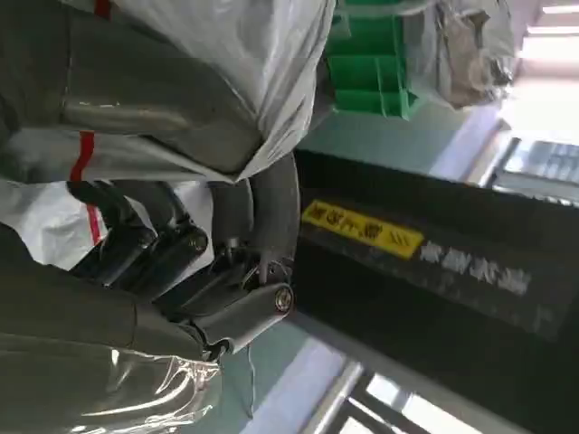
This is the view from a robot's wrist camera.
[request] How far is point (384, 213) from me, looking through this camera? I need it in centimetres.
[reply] 30.5 centimetres
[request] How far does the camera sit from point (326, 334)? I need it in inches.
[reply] 10.1 inches
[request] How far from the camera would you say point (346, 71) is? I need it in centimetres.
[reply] 50.3 centimetres
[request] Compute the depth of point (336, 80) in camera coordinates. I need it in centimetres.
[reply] 52.0 centimetres
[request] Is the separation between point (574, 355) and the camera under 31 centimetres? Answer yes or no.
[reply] yes
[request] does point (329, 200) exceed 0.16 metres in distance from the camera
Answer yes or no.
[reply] yes
